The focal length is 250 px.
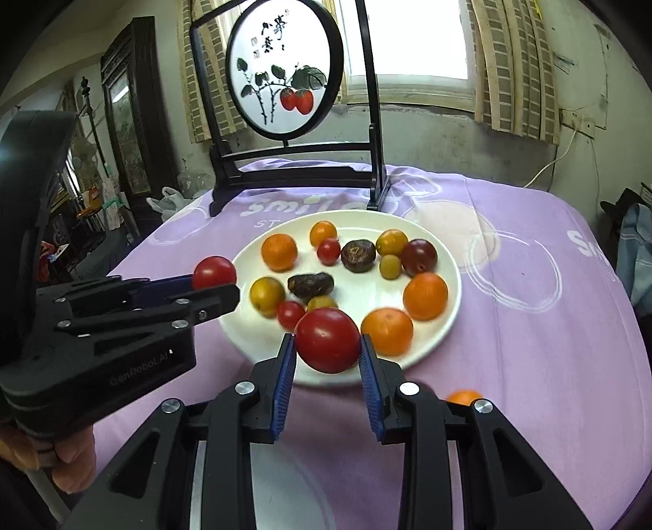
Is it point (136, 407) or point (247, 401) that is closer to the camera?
point (247, 401)

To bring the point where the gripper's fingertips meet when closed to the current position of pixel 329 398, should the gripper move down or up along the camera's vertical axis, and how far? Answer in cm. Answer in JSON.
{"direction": "down", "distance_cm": 6.3}

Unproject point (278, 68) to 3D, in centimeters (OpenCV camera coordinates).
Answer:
(-8.1, -35.0, 30.6)

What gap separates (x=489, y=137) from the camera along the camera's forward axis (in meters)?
0.710

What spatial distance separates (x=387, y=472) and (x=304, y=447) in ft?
0.219

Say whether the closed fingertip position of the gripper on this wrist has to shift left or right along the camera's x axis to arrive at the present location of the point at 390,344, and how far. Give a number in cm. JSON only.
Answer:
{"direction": "right", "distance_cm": 4.7}

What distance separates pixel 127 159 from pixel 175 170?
1.315ft

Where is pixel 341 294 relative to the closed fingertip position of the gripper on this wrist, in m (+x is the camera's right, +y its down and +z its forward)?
(0.014, -0.019, 0.142)

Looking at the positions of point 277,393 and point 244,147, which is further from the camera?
point 244,147

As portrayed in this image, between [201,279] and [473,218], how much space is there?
364mm

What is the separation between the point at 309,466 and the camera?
0.149m

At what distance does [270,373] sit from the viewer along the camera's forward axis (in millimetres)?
87

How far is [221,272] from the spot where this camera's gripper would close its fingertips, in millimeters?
83

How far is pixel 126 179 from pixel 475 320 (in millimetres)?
2057

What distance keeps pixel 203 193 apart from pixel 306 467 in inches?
57.31

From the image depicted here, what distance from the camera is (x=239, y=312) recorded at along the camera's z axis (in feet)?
0.828

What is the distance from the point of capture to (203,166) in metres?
1.281

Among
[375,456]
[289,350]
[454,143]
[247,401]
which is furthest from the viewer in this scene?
[454,143]

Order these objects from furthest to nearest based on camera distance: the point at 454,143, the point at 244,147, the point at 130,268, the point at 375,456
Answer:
the point at 244,147
the point at 454,143
the point at 130,268
the point at 375,456

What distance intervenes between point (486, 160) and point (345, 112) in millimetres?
609

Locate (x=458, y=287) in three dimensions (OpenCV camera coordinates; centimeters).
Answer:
(12.4, 0.9, 21.6)

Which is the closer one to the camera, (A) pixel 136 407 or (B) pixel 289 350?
(B) pixel 289 350

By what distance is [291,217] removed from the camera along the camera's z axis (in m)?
0.406

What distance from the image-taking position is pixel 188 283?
0.152 meters

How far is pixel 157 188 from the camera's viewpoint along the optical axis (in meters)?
1.211

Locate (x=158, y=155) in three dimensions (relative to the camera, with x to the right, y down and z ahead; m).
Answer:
(-1.030, -0.744, 1.138)

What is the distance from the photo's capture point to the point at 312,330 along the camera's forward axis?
0.358 feet
